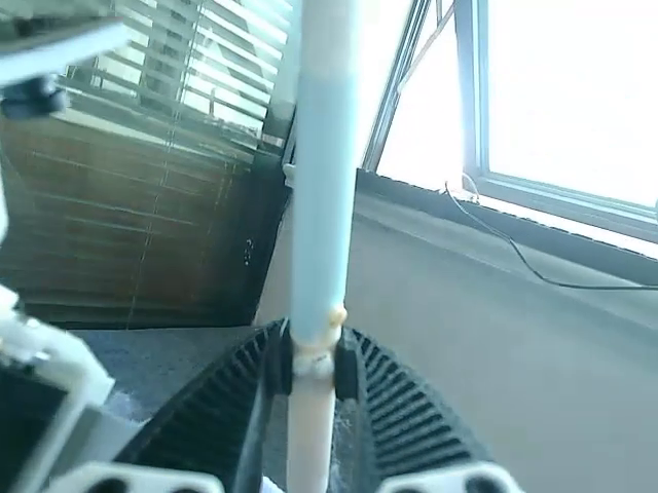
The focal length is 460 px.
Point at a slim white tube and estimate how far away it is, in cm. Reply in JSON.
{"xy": [325, 153], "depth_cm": 9.9}
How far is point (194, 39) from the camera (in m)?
0.598
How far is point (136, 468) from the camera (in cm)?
7.3
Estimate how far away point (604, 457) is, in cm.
38.1
